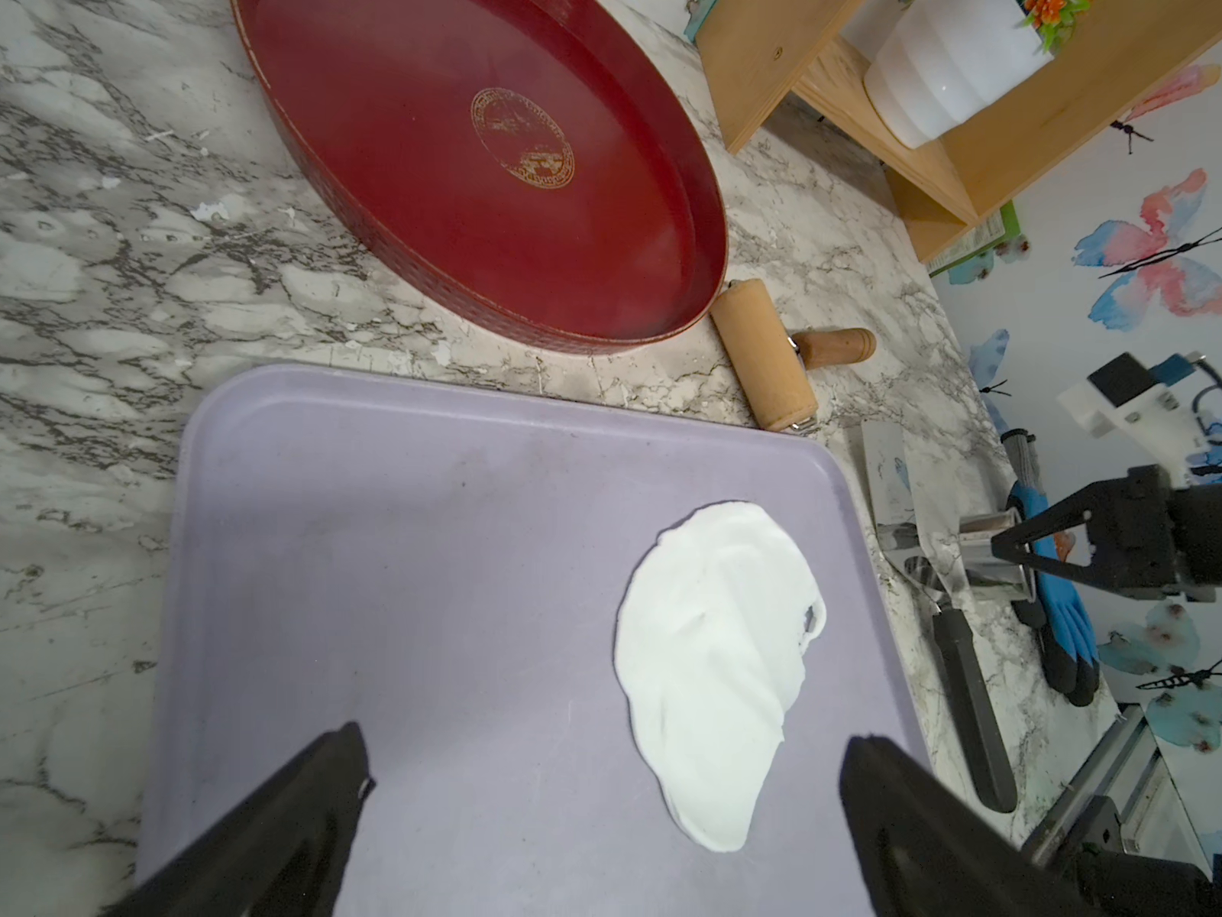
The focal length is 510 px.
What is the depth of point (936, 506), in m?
0.475
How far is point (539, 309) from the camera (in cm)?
28.2
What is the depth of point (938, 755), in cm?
34.9
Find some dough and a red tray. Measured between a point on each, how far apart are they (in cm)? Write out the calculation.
Dough: pixel (719, 622), depth ≈ 27.8 cm
Red tray: pixel (490, 135), depth ≈ 30.6 cm
Difference in the image plane ≈ 29.4 cm
Depth difference = 30.6 - 27.8 = 2.8 cm
Total distance = sqrt(difference in the image plane^2 + depth difference^2) = sqrt(29.4^2 + 2.8^2) = 29.5 cm
